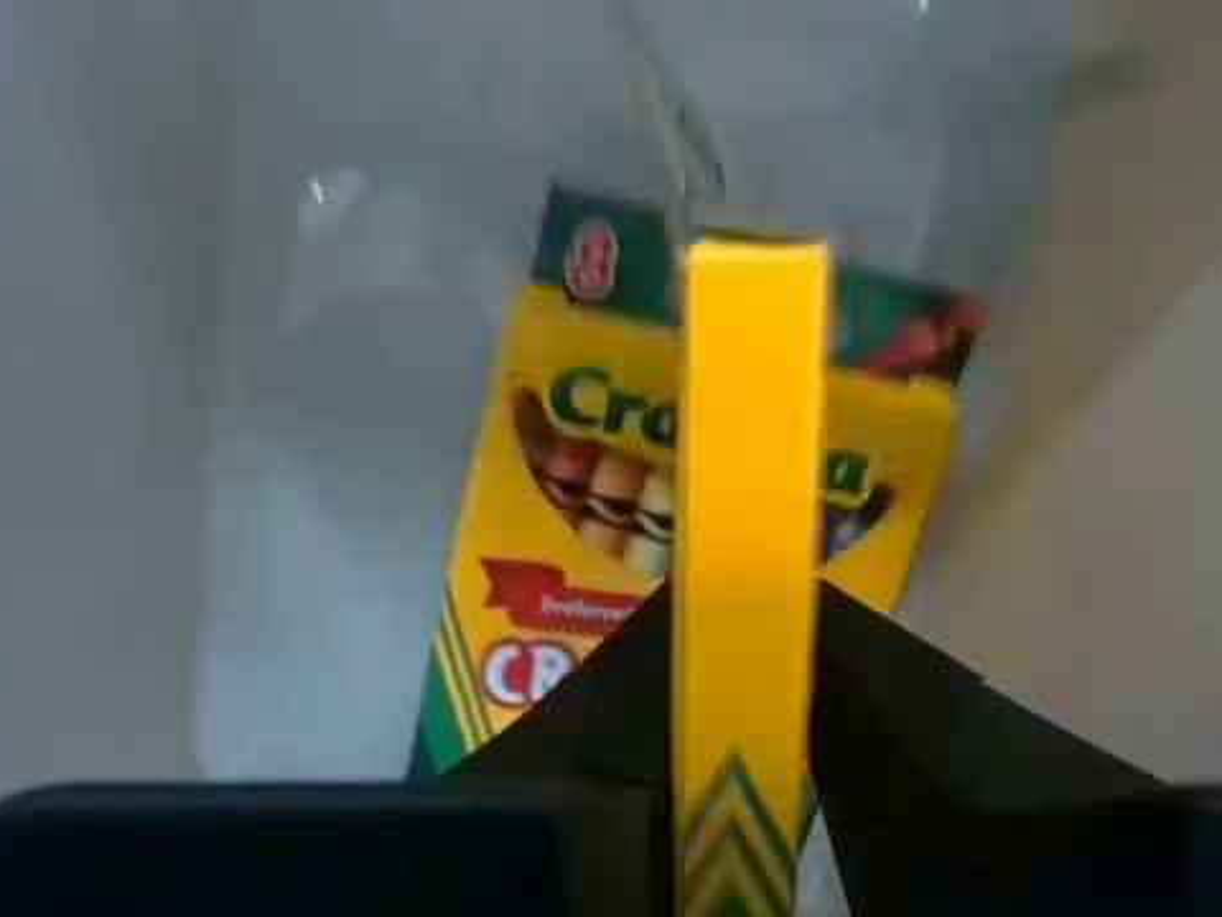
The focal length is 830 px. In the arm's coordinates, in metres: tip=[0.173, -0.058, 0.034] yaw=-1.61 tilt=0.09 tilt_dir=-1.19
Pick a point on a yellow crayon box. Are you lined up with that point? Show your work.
Yellow crayon box: at (757, 551)
Going straight down, the gripper lands at: (748, 610)
Gap right in the image: about -0.006 m
Gap up in the image: about 0.026 m
Image right, in the arm's axes = (cos(yaw), sin(yaw)) = (cos(-1.61), sin(-1.61)) = (-0.039, -0.999)
Image up, in the arm's axes = (-sin(yaw), cos(yaw)) = (0.999, -0.039)
Move = gap right * image right + gap up * image up = -0.006 * (-0.039, -0.999) + 0.026 * (0.999, -0.039) = (0.026, 0.005) m
New position = tip + move = (0.173, -0.058) + (0.026, 0.005) = (0.199, -0.053) m
Distance to move = sqrt(0.026^2 + 0.005^2) = 0.026 m
Lined up (within 0.02 m)? 0.026 >= 0.02, so no
